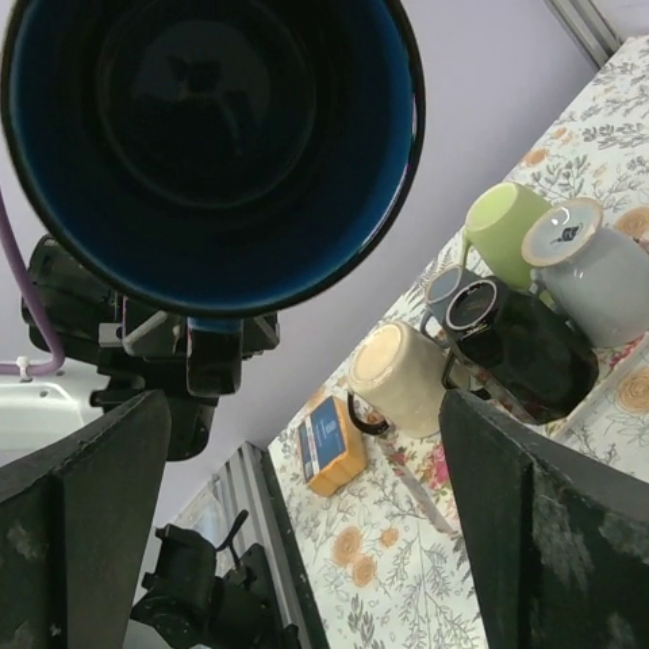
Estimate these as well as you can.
Q: For the blue mug seen at (215, 118) and the green cup seen at (510, 206) to be equally far from the camera by moving only the green cup seen at (510, 206), should the green cup seen at (510, 206) go away from the camera or toward the camera?
A: Toward the camera.
Q: Suppose the blue mug seen at (215, 118) got nudged directly away from the green cup seen at (510, 206). Would it move to the left or right in the image?
A: Left.
Q: Suppose the blue mug seen at (215, 118) were placed in the green cup seen at (510, 206)'s spot. Would it appear smaller in the camera image than it does now?
A: Yes.
Q: Should the camera swing left or right to bring the blue mug seen at (215, 118) toward the centre of the view?
A: Left.
Q: Could a small leftward step, from the camera's view, help line the gripper up with the green cup seen at (510, 206)?
A: No.
